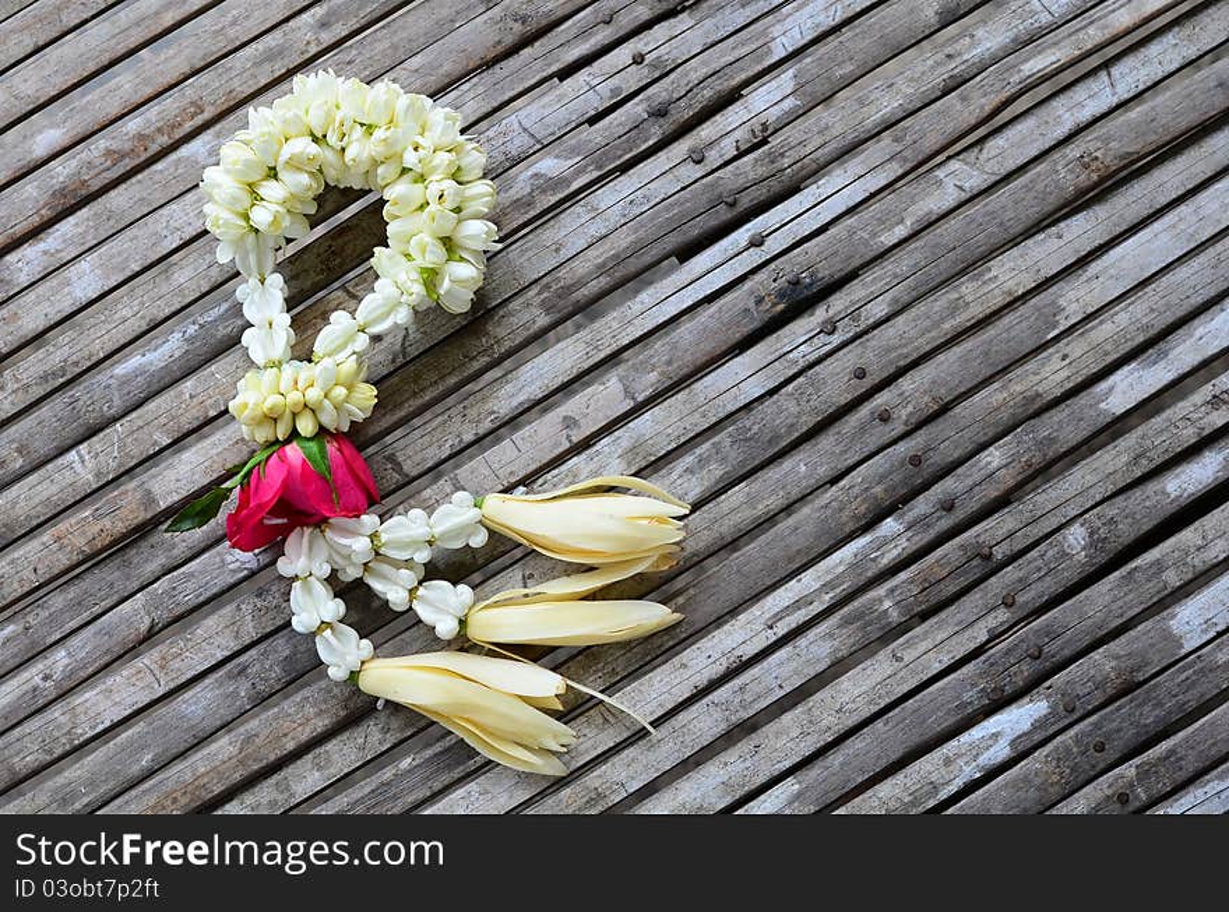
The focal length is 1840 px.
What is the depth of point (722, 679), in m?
0.493
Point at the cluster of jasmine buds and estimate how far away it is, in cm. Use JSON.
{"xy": [361, 161], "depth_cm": 46.8}
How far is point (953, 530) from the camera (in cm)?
49.5
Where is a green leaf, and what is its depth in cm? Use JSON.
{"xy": [317, 457], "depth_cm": 46.4}
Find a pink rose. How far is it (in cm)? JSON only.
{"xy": [299, 493], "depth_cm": 46.2}
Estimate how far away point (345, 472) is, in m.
0.468
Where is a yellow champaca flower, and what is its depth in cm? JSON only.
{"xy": [479, 703], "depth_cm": 47.5}
